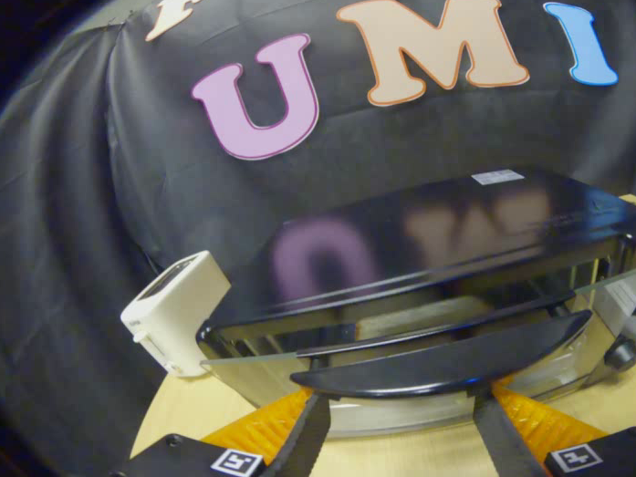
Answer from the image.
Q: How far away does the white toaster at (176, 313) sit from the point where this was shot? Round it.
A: 39 centimeters
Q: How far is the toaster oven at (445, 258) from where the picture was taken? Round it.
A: 15 centimeters
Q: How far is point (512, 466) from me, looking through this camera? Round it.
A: 5 centimeters
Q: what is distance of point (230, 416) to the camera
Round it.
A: 30 centimeters
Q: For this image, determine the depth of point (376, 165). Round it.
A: 60 centimeters
